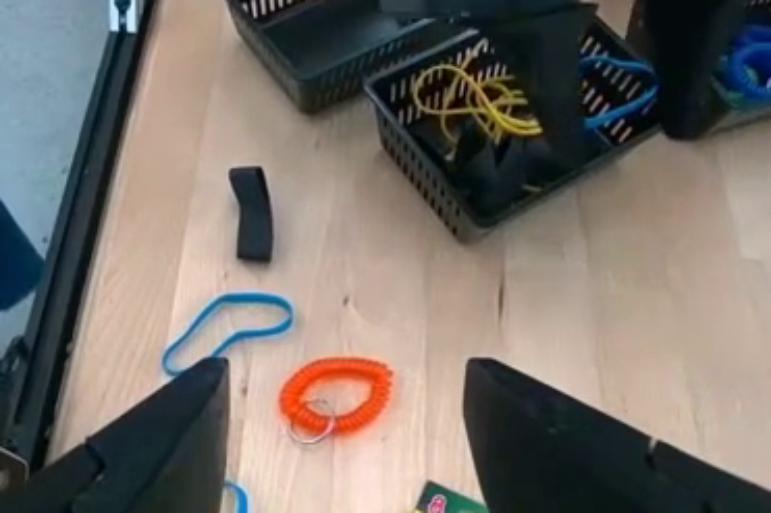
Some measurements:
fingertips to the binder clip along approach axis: 11.2 inches.
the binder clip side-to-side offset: Left by 1.4 inches.
